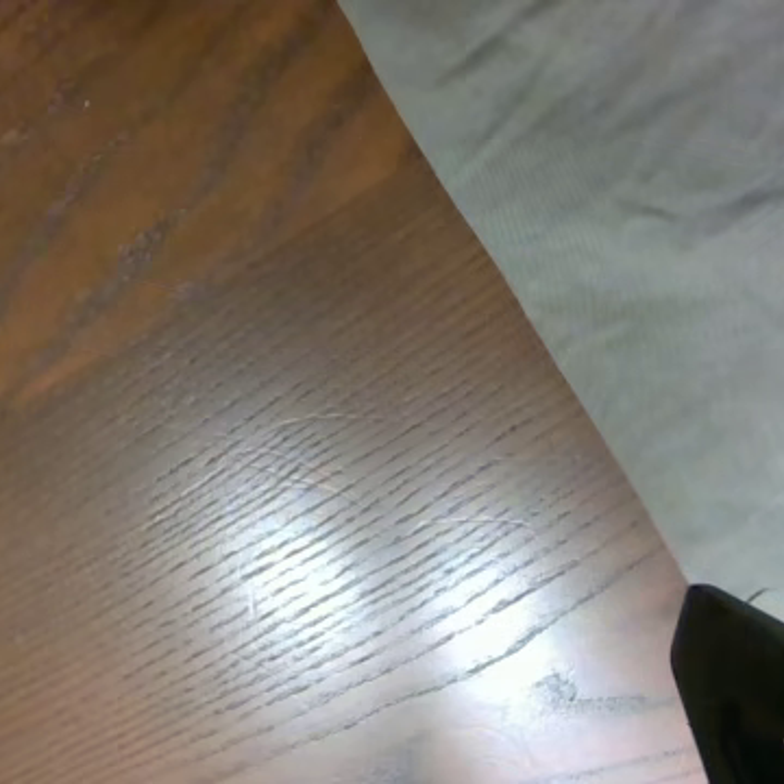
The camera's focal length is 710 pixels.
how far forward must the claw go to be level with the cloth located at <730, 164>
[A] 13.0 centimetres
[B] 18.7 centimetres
[A]
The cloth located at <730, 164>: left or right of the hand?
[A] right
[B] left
[A]
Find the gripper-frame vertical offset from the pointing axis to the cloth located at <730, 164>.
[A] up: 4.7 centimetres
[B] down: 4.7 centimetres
[A]
